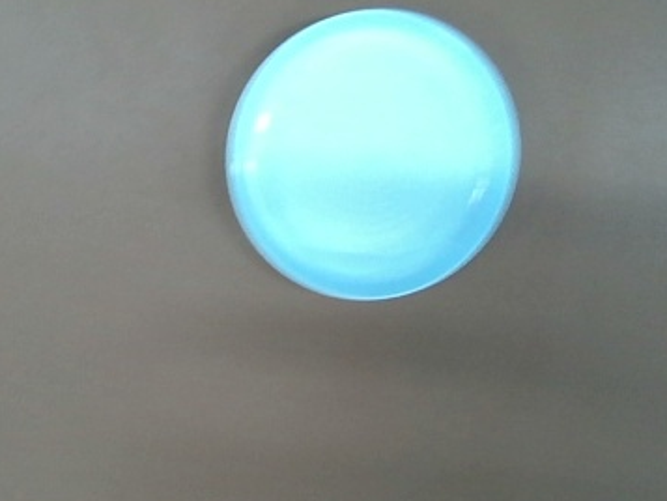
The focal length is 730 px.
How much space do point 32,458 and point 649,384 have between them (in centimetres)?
45.2

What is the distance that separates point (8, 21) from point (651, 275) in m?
0.469

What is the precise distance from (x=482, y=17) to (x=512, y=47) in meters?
0.028

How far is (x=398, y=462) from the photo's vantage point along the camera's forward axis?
0.535 metres

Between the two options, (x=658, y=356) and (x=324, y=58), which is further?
(x=658, y=356)

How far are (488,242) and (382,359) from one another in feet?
0.360

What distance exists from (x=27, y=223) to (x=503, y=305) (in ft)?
1.105

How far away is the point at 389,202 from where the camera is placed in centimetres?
49.9

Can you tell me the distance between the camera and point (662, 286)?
21.09 inches

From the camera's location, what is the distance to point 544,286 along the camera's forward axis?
0.526m

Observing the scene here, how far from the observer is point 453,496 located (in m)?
0.544

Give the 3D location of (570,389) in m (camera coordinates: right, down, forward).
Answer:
(0.169, 0.101, 0.540)

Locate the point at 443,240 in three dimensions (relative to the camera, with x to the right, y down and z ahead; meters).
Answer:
(0.073, -0.006, 0.503)

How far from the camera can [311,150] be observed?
486 millimetres

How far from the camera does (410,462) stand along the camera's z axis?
1.758ft

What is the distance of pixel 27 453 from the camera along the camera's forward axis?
503 millimetres

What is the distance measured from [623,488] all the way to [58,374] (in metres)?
0.424

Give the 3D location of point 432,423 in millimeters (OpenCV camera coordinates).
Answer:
(71, 126, 533)

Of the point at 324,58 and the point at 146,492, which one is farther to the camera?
the point at 146,492

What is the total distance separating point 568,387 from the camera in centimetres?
54.0

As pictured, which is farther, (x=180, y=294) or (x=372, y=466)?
(x=372, y=466)
